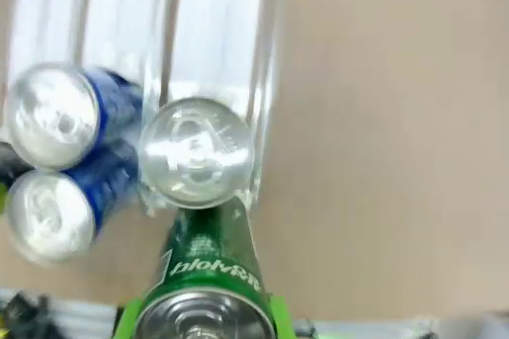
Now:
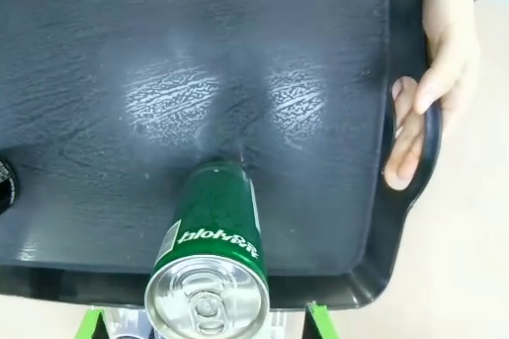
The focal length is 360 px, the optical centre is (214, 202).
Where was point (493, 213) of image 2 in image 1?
out of view
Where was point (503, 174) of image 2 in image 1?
out of view
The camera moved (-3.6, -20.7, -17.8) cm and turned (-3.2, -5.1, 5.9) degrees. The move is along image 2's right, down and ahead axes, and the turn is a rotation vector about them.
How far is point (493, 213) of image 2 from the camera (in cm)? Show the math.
In image 1: out of view, so can't triangulate
Estimated depth ≈ 41.6 cm
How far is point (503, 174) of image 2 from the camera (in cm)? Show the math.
In image 1: out of view, so can't triangulate
Estimated depth ≈ 39.6 cm
